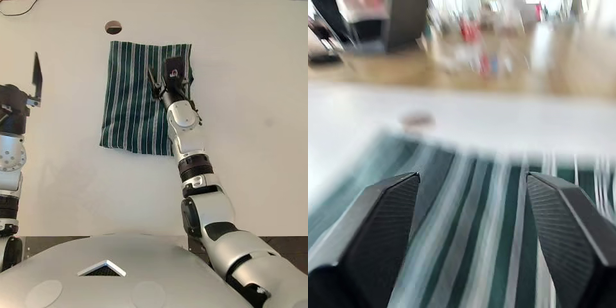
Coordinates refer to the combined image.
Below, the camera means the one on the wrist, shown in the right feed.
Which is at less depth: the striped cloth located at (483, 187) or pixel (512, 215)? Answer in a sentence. That's pixel (512, 215).
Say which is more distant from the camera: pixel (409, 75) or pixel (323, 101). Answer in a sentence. That's pixel (409, 75).
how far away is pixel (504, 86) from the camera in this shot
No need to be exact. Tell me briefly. Approximately 40 cm.
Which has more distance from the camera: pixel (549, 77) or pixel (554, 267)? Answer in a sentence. The farther one is pixel (549, 77).
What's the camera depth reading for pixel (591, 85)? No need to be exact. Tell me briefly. Maybe 38 cm.
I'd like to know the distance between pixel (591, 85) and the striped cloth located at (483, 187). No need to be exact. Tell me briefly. 36 cm
